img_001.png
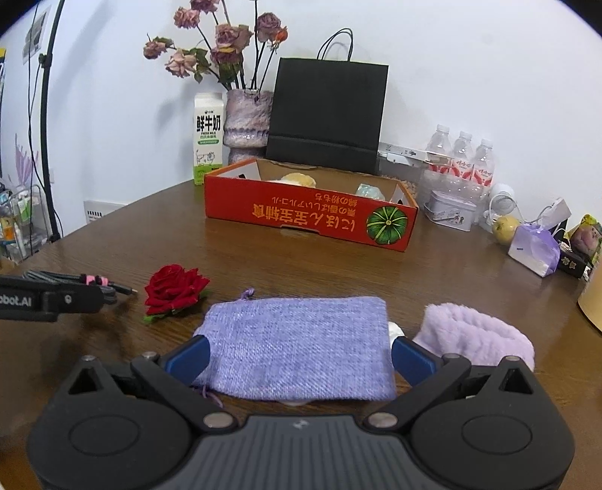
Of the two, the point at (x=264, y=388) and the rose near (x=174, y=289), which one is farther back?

rose near (x=174, y=289)

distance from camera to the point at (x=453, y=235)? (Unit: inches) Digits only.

20.1

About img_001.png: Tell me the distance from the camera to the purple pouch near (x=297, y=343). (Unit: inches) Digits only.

7.0

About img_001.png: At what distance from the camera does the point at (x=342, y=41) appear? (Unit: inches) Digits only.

20.9

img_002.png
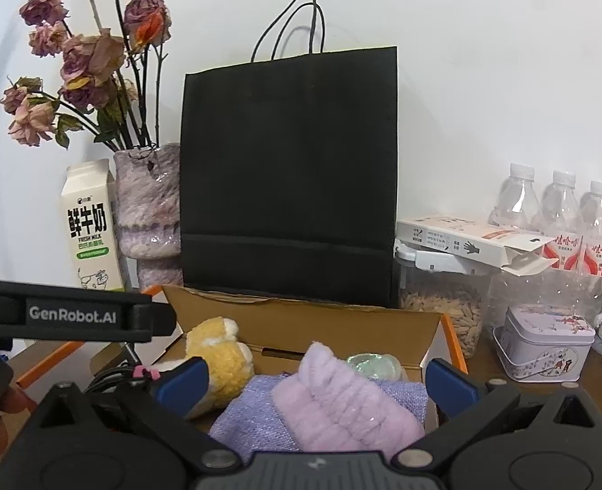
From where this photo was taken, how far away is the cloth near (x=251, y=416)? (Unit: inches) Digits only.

8.5

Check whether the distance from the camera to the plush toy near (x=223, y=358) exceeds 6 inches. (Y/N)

Y

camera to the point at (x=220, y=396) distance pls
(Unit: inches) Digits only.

9.8

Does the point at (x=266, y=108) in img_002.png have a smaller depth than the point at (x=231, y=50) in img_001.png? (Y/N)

Y

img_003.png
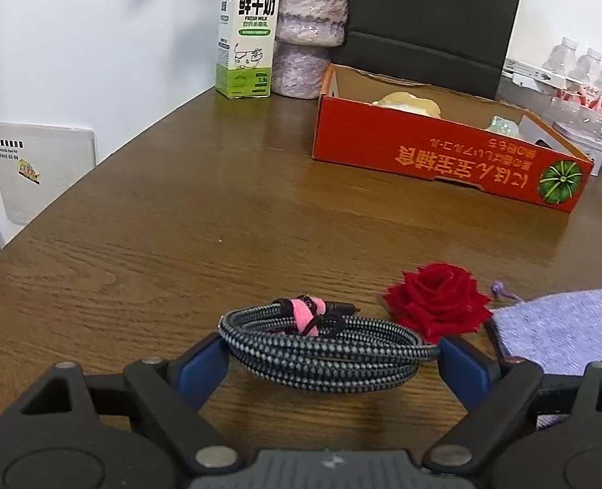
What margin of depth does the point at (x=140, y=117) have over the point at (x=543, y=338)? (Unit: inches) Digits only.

24.4

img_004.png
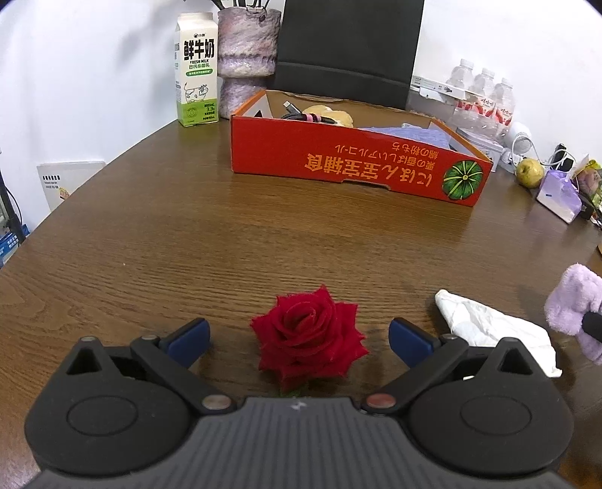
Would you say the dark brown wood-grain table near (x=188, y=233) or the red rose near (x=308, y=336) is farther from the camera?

dark brown wood-grain table

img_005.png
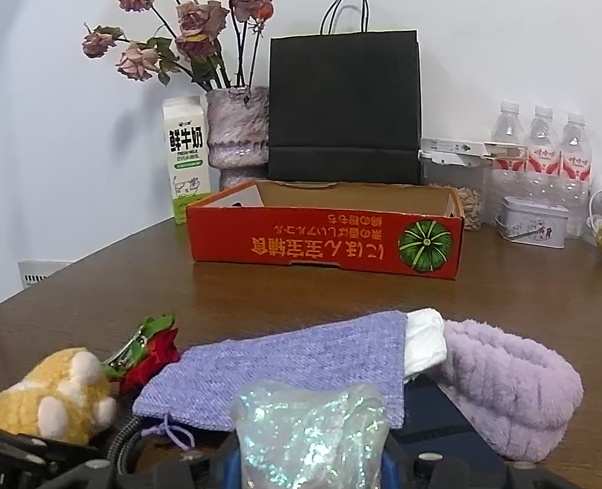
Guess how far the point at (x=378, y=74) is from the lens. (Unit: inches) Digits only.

25.4

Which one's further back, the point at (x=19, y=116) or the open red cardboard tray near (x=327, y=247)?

point at (x=19, y=116)

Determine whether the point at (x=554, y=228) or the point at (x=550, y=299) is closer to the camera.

point at (x=550, y=299)

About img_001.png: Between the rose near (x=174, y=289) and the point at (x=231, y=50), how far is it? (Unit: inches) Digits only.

20.7

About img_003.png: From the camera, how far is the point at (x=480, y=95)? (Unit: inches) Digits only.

22.4

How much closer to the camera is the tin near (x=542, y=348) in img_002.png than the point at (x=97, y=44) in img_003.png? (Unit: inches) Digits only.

18.1

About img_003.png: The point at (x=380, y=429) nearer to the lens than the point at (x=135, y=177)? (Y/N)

Y

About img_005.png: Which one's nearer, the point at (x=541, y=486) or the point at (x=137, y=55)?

point at (x=541, y=486)

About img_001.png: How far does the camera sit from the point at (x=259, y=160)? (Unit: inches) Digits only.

23.5

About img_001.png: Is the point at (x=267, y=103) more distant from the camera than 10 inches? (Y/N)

Y

